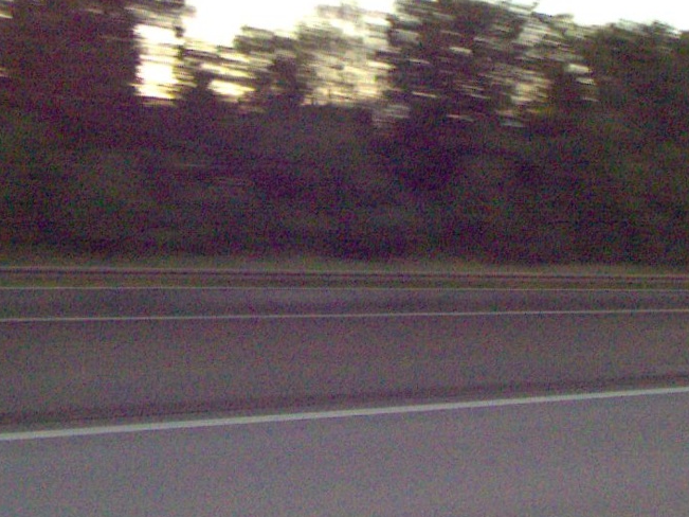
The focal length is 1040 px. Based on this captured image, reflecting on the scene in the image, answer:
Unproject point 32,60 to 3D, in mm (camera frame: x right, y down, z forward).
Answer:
(-10853, -6581, 36060)

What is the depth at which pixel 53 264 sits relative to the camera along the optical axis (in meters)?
30.3

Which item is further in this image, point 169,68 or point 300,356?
point 169,68

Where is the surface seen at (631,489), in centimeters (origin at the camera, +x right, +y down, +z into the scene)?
(188, 146, 687)

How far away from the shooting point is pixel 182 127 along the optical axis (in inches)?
1740

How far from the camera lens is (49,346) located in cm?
908

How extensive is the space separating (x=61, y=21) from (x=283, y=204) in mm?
10076

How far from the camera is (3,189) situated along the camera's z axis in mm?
32936

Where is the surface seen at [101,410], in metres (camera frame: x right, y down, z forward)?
(-2.15, 1.29, 9.17)

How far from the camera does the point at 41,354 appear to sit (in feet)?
29.6

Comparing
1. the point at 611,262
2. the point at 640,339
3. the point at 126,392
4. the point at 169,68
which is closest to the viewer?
the point at 126,392

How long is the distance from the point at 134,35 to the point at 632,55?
2666 centimetres

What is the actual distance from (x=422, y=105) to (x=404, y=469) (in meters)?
38.5

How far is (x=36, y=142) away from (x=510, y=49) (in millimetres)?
20672

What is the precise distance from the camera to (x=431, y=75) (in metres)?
46.6

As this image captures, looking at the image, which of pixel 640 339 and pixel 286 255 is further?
pixel 286 255

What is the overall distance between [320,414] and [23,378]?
2.70m

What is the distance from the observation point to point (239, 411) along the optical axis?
31.8 ft

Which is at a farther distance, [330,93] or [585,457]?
[330,93]

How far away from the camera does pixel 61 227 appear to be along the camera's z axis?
34536 millimetres

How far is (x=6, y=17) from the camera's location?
121ft

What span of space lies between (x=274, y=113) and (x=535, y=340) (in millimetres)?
30025

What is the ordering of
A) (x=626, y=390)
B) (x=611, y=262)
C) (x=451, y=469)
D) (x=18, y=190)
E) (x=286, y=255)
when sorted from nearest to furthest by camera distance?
(x=451, y=469)
(x=626, y=390)
(x=18, y=190)
(x=286, y=255)
(x=611, y=262)
